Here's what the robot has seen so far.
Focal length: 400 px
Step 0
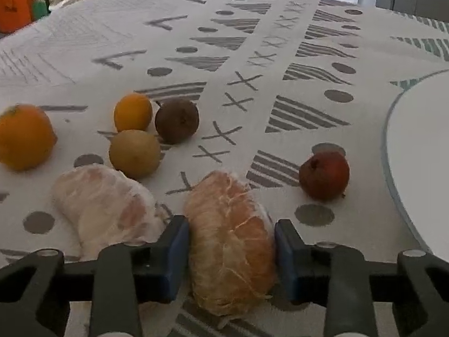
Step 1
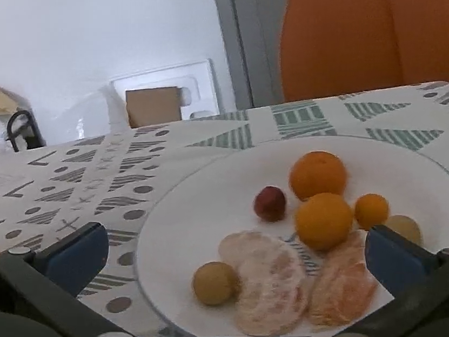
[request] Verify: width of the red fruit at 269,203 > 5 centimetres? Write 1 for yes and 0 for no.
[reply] 0
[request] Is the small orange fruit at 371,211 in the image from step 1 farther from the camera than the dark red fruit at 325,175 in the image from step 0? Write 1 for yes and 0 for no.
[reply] 1
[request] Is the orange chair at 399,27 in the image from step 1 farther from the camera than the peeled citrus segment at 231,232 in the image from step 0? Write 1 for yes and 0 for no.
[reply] 1
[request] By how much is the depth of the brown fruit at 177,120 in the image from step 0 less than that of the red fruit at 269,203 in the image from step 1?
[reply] 5.9 centimetres
